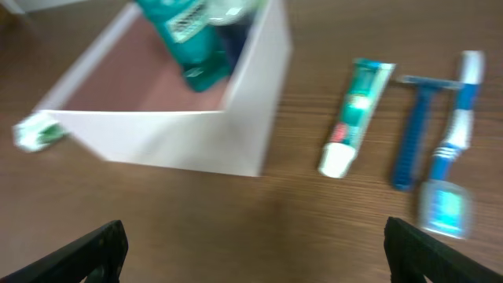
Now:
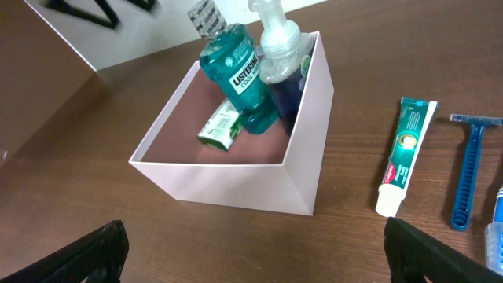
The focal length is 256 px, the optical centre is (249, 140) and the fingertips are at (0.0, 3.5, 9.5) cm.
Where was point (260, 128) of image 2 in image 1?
[203, 85]
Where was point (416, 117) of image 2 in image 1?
[368, 78]
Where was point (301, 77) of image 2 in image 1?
[254, 23]
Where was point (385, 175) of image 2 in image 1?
[334, 134]
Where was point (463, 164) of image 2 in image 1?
[409, 126]
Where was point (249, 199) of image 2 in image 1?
[189, 157]
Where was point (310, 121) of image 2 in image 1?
[260, 73]
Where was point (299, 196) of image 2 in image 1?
[243, 155]
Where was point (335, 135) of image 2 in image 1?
[288, 95]
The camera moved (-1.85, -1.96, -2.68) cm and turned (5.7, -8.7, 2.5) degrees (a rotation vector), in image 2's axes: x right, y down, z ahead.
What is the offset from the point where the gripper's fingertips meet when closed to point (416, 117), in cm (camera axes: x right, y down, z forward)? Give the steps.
Match in image 1: (368, 78)
Lens distortion: small
With the camera's turn undone = (368, 78) rotated by (-5.7, 8.7, -2.5) degrees = (414, 94)
Parallax in y = 94 - 117 = -23 px
Pixels from centre = 94 - 140 = -46 px
Depth = (focal length * move down - pixels from centre * move ahead) / parallax = (256 * (-1.96) - (-46) * (-2.68)) / (-23) = (-501.76 - 123.28) / (-23) = -625.04 / (-23) = 27.2 cm
Right of the camera: about 17.9 cm
Down from the camera: about -2.5 cm
Offset = (right, down, depth) - fingertips = (17.9, -2.5, 27.2) - (0.0, 3.5, 9.5) = (17.9, -6.0, 17.7) cm
Between the fingers? no
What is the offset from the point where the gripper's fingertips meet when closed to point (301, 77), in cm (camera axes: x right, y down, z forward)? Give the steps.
Match in image 1: (254, 23)
Lens distortion: small
With the camera's turn undone = (254, 23) rotated by (-5.7, 8.7, -2.5) degrees = (288, 50)
Parallax in y = 50 - 77 = -27 px
Pixels from centre = 50 - 140 = -90 px
Depth = (focal length * move down - pixels from centre * move ahead) / parallax = (256 * (-1.96) - (-90) * (-2.68)) / (-27) = (-501.76 - 241.2) / (-27) = -742.96 / (-27) = 27.5 cm
Right of the camera = (x - centre x) * depth / focal length = (301 - 249) * 27.5 / 256 = 5.6 cm
Down from the camera = (y - centre y) * depth / focal length = (77 - 140) * 27.5 / 256 = -6.8 cm
Offset = (right, down, depth) - fingertips = (5.6, -6.8, 27.5) - (0.0, 3.5, 9.5) = (5.6, -10.3, 18.0) cm
Between the fingers? no
